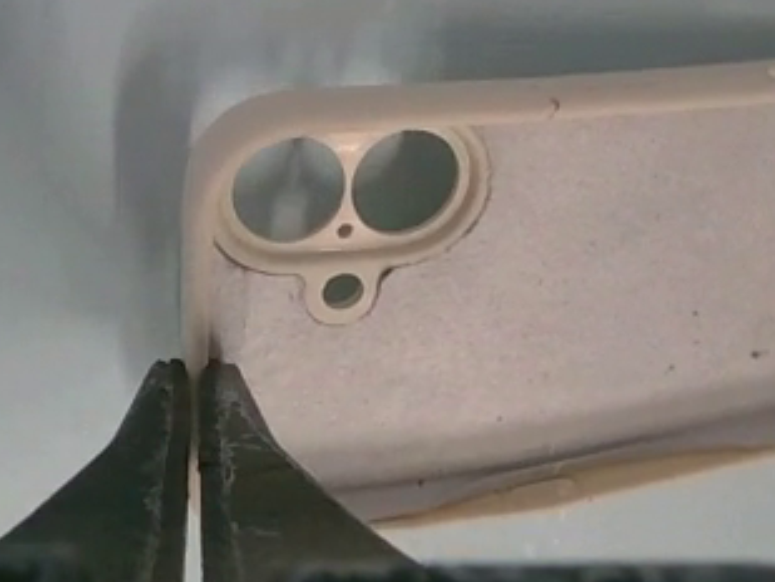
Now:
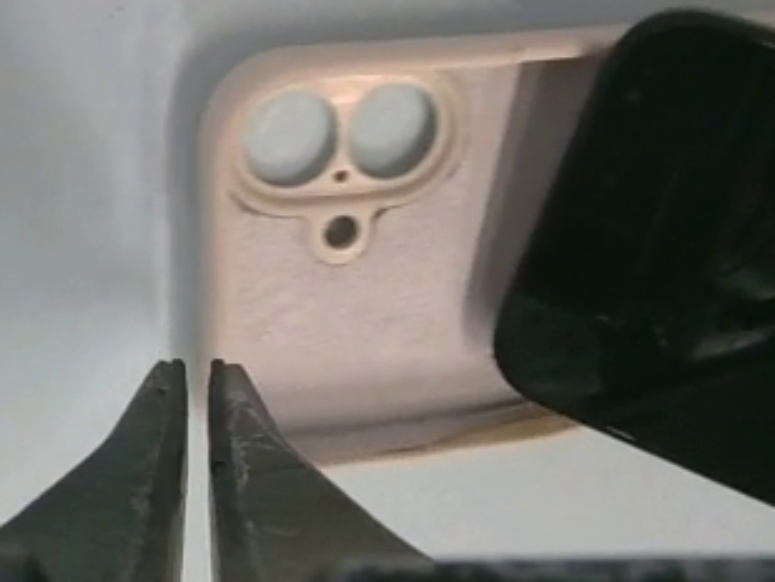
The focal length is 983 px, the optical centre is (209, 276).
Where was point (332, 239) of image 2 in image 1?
[331, 298]
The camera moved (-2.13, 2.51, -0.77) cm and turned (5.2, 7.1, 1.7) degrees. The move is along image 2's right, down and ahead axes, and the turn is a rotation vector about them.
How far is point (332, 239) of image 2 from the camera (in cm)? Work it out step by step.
In image 1: (331, 298)
Lens distortion: small
Without the rotation = (331, 298) rotated by (-5.2, -7.1, -1.7) degrees = (211, 385)
Parallax in y = 385 - 239 = 146 px
Pixels from centre = 385 - 276 = 109 px
Depth = (focal length * move down - pixels from centre * move ahead) / parallax = (983 * 2.51 - 109 * (-0.77)) / 146 = (2467.33 - (-83.93)) / 146 = 2551.26 / 146 = 17.5 cm
